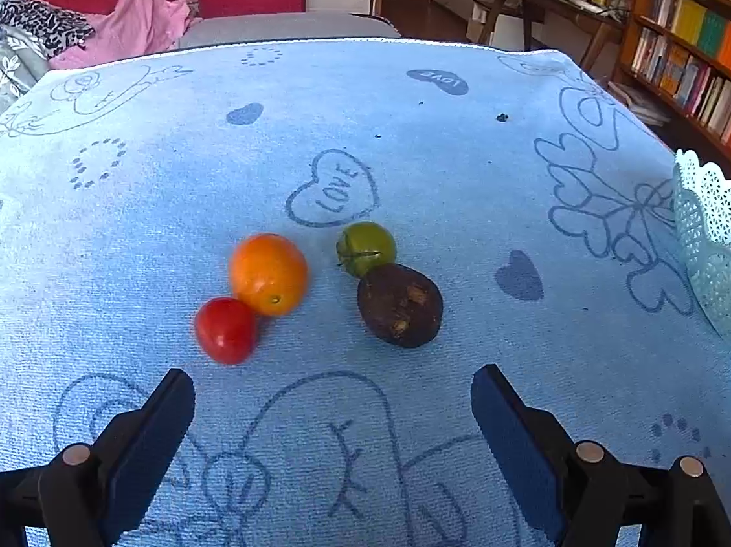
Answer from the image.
- To tow the small red tomato seen at [223, 325] closer to the centre of the photo, which side of it should the rope be tied to, right or left?
1. right
2. left
- 1. right
- To make the small red tomato seen at [223, 325] bump the green tomato seen at [367, 246] by a sideways shove, should the shove go rightward or leftward, as the camera sees it?
1. rightward
2. leftward
- 1. rightward
- If the arm was aimed at the dark brown fruit seen at [399, 301] but stopped at the orange fruit seen at [266, 266], on which side of its target did it miss, right or left?
1. right
2. left
- 2. left
- Numbering them 1 and 2 from the right in this photo, which gets number 1, the dark brown fruit seen at [399, 301] or the orange fruit seen at [266, 266]?
1. the orange fruit
2. the dark brown fruit
- 2. the dark brown fruit
